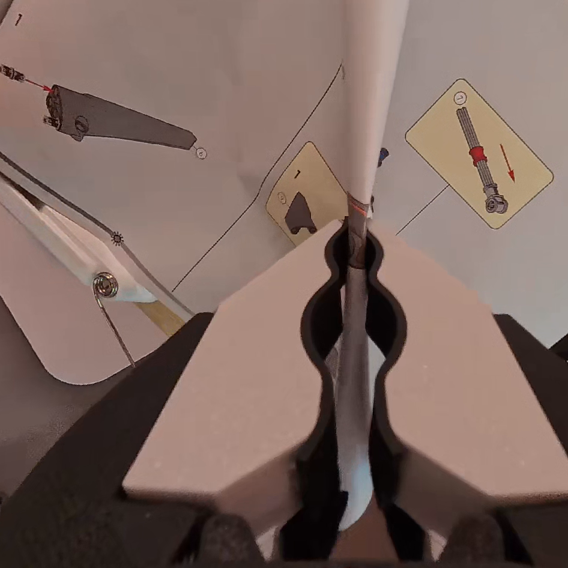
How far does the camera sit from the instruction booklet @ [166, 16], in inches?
About 6.9 inches.

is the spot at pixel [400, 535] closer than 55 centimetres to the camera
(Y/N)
Y.

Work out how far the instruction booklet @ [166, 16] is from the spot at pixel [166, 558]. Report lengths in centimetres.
About 17.2 centimetres.

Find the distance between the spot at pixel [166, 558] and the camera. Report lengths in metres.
About 0.060 metres.

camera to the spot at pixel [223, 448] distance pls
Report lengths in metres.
About 0.072 metres.

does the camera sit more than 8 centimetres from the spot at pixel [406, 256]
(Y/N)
Y.

